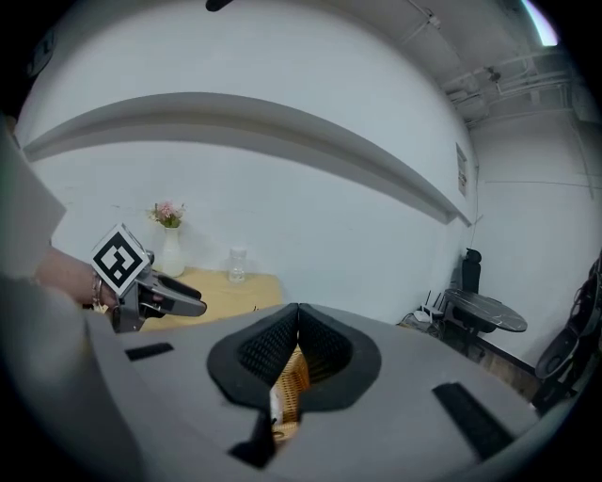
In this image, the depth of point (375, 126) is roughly fifty-six centimetres.
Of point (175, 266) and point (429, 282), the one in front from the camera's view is point (175, 266).
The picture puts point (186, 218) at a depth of fifty-three centimetres.
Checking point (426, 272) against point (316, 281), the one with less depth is point (316, 281).
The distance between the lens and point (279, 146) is sixty centimetres.
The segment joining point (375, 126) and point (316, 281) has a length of eighty-eight centimetres.
